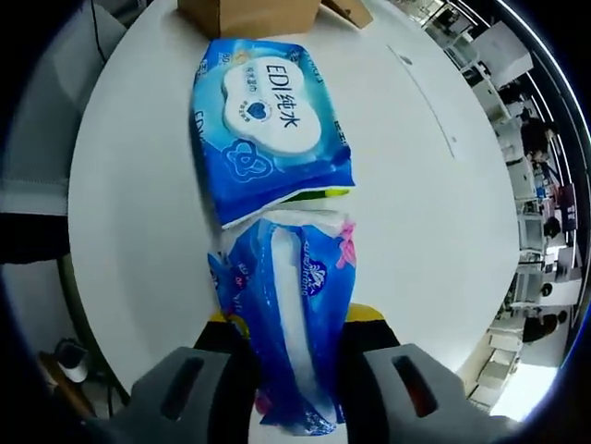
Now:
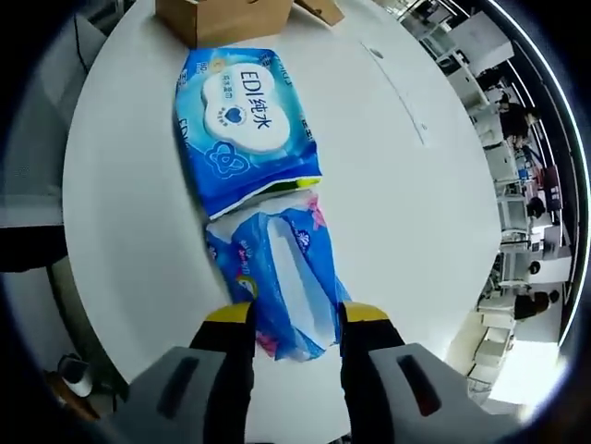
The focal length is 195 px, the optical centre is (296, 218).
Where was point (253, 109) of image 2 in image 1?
[280, 105]
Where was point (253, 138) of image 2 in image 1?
[278, 137]
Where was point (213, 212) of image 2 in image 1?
[228, 220]
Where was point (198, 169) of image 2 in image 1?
[212, 169]
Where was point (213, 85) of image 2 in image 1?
[235, 77]
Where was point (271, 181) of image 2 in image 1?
[298, 189]
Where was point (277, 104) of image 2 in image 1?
[307, 101]
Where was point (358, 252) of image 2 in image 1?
[384, 273]
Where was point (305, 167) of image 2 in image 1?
[336, 175]
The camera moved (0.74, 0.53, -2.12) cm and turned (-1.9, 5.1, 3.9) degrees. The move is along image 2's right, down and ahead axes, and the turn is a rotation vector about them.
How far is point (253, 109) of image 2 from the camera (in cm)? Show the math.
Match in image 1: (280, 105)
Lens distortion: too large to triangulate
Depth by eye ≈ 14.7 cm
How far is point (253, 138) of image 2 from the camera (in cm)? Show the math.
Match in image 1: (278, 137)
Lens distortion: too large to triangulate
Depth by eye ≈ 14.4 cm
